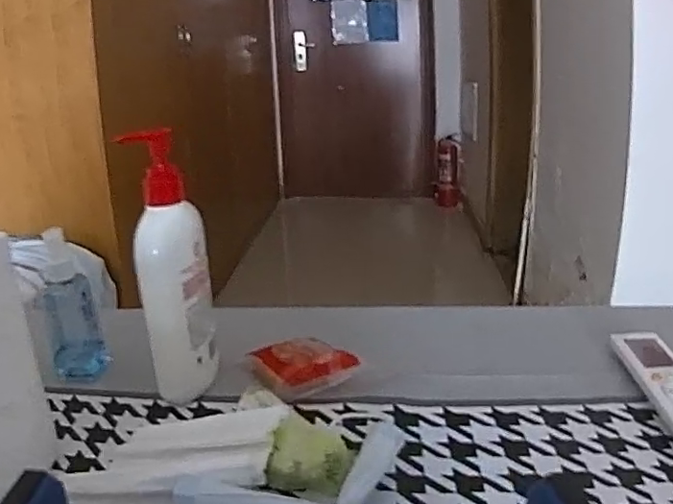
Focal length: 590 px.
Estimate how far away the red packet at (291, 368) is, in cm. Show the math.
Physical size ≈ 6.5 cm
Edges: (259, 382), (338, 349)
Size in the image = √((338 - 259)² + (382 - 349)²) = 86 px
Distance = focal length × physical size / size in the image = 590 × 6.5 / 86 = 44.6 cm
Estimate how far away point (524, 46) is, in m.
2.35
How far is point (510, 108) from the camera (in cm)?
249.8
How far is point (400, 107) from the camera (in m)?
3.63
